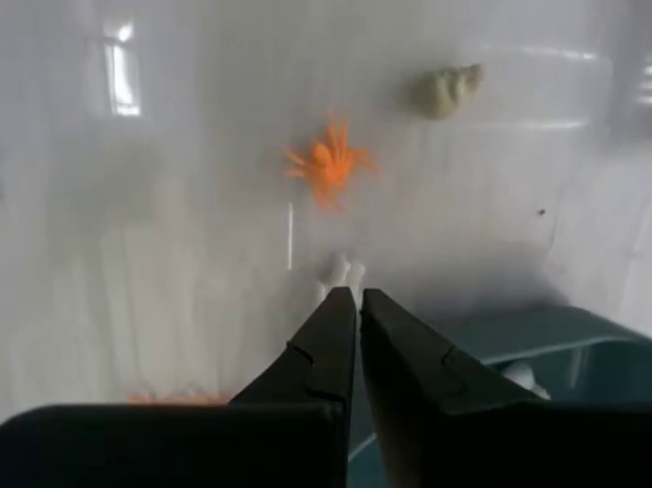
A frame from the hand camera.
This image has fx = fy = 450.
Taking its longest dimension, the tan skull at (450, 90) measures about 2.3cm.
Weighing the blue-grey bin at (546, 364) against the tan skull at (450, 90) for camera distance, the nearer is the tan skull.
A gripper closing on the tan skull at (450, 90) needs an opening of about 1.6cm.
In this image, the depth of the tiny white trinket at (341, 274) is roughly 17.3cm.
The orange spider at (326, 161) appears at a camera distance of 15.5cm.
